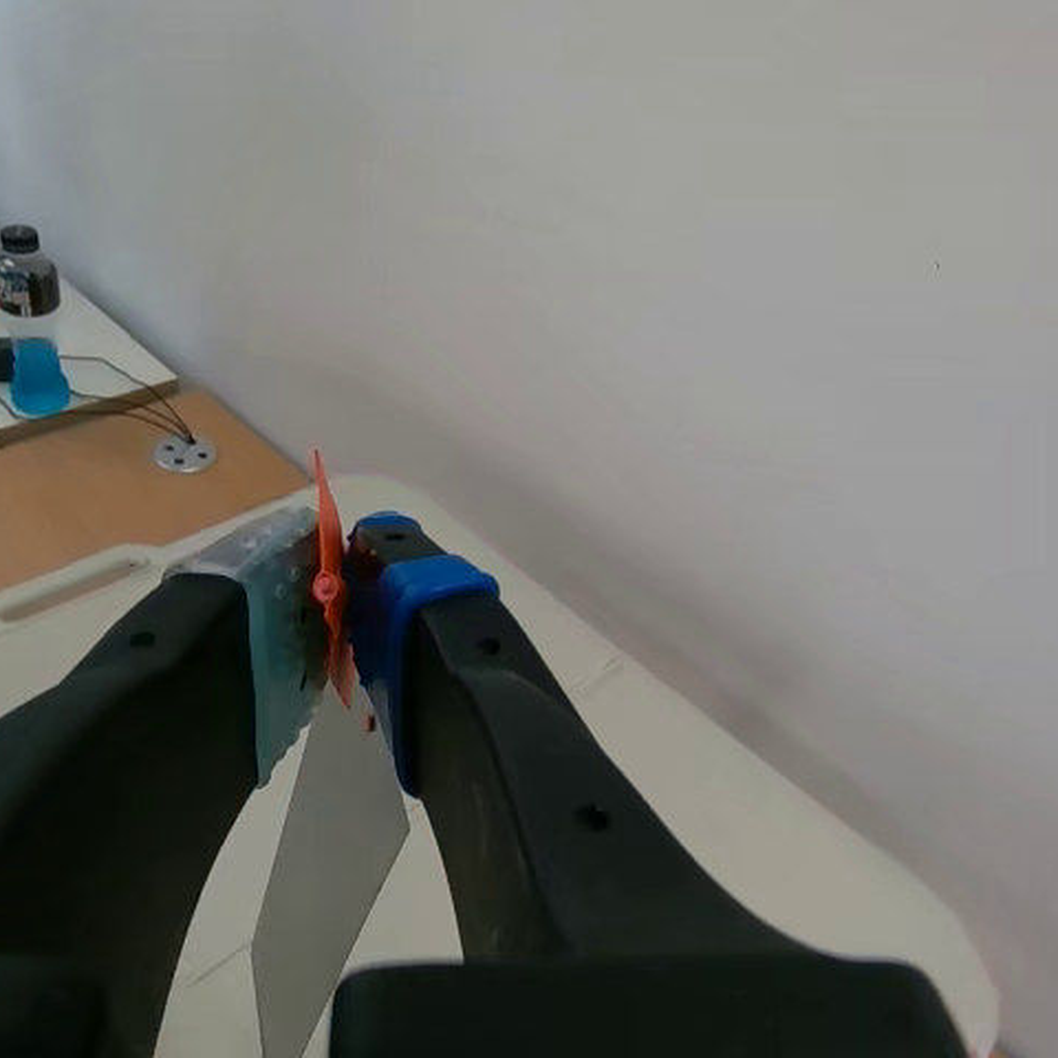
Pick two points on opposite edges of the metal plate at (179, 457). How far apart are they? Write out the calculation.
Real size ≈ 7.4 cm
Edges: (155, 454), (217, 454)
Apparent size = 217 - 155 = 62 px
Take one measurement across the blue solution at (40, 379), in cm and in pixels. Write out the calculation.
Real size ≈ 9.3 cm
Edges: (40, 338), (40, 415)
Apparent size = 415 - 338 = 77 px
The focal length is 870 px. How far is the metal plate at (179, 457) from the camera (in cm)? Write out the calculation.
Depth = focal length · real size / apparent size = 870 · 7.4 / 62 = 103.8 cm
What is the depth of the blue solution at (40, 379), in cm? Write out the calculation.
Depth = focal length · real size / apparent size = 870 · 9.3 / 77 = 105.1 cm
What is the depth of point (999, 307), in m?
0.487
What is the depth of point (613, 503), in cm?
74.2
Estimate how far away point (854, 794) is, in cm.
67.3
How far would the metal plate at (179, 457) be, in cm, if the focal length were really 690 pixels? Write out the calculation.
Depth = focal length · real size / apparent size = 690 · 7.4 / 62 = 82.4 cm
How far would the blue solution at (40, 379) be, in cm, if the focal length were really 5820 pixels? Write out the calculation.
Depth = focal length · real size / apparent size = 5820 · 9.3 / 77 = 702.9 cm
